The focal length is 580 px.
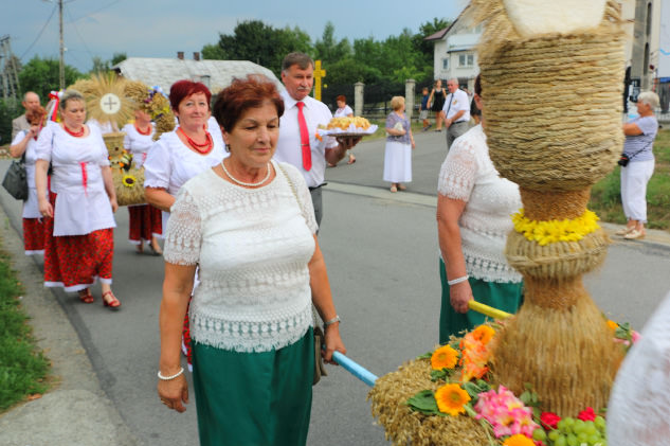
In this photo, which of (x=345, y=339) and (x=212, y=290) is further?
(x=345, y=339)

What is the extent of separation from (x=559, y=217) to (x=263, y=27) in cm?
7482

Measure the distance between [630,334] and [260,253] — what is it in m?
1.44

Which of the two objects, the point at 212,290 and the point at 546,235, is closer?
the point at 546,235

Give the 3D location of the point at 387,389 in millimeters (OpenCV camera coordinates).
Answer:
(185, 581, 2029)

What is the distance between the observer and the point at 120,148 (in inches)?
284

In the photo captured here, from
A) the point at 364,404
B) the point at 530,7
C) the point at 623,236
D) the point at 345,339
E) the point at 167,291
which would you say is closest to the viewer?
the point at 530,7

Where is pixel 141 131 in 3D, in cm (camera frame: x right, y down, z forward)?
(-251, -118, 757)

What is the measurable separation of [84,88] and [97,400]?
4.98 metres

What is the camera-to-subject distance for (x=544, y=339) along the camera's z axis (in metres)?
1.75

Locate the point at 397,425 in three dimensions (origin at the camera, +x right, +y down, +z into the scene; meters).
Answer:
(0.21, 0.67, 1.91)

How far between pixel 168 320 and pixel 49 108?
6.01 m

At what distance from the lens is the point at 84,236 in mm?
5926

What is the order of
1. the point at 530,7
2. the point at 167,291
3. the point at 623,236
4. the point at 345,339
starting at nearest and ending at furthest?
the point at 530,7 → the point at 167,291 → the point at 345,339 → the point at 623,236

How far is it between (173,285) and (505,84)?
154cm

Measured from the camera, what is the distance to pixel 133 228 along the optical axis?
793 centimetres

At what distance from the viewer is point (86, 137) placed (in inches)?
224

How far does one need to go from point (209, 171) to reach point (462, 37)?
118cm

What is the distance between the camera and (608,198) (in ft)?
31.5

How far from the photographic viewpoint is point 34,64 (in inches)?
2582

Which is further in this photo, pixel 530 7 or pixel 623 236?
pixel 623 236

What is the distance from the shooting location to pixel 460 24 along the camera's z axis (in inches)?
68.2

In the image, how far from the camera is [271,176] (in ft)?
8.60
